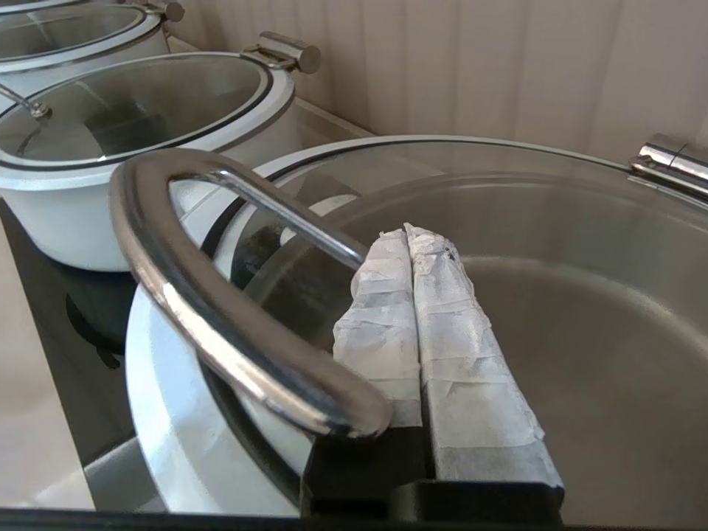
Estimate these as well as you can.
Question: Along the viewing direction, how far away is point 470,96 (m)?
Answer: about 0.457 metres

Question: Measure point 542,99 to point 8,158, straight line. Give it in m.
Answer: about 0.481 metres

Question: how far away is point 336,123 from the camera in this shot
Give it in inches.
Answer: about 25.3 inches

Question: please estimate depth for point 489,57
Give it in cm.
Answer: about 42.3 centimetres

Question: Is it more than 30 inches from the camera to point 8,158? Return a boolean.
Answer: false

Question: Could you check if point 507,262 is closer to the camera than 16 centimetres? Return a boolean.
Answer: false

